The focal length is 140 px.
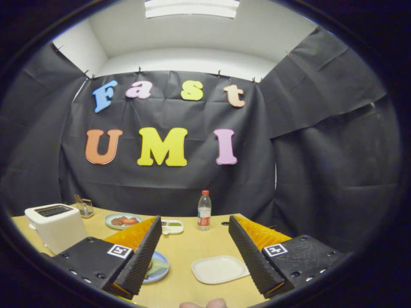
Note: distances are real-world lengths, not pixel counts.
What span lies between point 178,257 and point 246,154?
0.953 metres

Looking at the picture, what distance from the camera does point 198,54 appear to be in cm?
122.3

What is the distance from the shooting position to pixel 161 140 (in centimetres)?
96.2

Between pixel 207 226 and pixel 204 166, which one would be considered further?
pixel 204 166

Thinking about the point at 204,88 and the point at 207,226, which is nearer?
the point at 207,226

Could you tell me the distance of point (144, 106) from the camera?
3.180ft

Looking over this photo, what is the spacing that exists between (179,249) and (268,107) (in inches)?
53.15

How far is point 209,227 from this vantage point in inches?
22.42

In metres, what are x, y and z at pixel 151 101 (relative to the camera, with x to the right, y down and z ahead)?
(-0.433, -0.491, 0.991)

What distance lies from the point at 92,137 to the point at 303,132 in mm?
1546

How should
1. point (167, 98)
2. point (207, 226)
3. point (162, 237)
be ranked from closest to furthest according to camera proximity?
1. point (162, 237)
2. point (207, 226)
3. point (167, 98)

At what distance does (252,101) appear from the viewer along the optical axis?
1.155 metres

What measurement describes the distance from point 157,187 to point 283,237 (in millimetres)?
913

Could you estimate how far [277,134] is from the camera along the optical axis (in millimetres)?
1027

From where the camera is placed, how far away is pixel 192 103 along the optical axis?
3.517 feet

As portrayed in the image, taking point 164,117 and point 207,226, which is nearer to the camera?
point 207,226

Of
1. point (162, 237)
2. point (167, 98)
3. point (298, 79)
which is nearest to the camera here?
point (162, 237)

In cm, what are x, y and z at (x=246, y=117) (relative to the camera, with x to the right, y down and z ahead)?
(36.0, -36.4, 110.8)

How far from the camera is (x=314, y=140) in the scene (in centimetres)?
65.9

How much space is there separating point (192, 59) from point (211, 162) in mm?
1319

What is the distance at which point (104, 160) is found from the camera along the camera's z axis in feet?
2.672

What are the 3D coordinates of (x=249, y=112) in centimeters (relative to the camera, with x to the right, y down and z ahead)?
(39.8, -41.9, 112.7)

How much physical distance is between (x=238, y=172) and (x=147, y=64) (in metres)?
1.506
